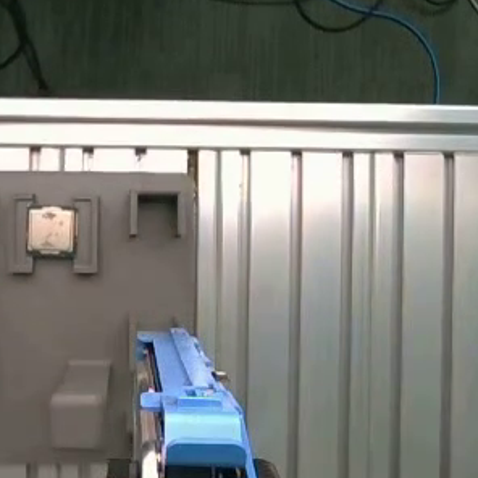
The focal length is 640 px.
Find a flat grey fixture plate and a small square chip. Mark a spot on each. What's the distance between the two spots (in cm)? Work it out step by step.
Flat grey fixture plate: pixel (2, 328), depth: about 47.6 cm
Small square chip: pixel (52, 231), depth: about 46.5 cm
Difference in the image plane: about 8.2 cm
Depth difference = 47.6 - 46.5 = 1.1 cm
Straight-line distance = sqrt(difference in the image plane^2 + depth difference^2) = sqrt(8.2^2 + 1.1^2) = 8.3 cm
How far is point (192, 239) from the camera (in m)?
0.484
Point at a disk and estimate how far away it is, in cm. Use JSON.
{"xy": [196, 465], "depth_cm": 14.0}
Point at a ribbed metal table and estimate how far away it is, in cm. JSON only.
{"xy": [444, 328], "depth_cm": 49.4}
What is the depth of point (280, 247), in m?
0.491
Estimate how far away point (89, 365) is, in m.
0.474
